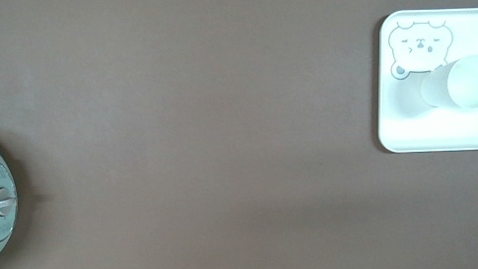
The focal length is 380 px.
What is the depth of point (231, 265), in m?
0.64
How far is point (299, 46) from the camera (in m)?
0.60
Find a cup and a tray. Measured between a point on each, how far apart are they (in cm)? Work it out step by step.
Cup: pixel (466, 83), depth ≈ 55.0 cm
Tray: pixel (420, 40), depth ≈ 60.3 cm
Gap in the image plane ≈ 8.8 cm
Depth gap = 60.3 - 55.0 = 5.3 cm
Distance = sqrt(gap in the image plane^2 + depth gap^2) = sqrt(8.8^2 + 5.3^2) = 10.3 cm
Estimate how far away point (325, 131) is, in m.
0.62
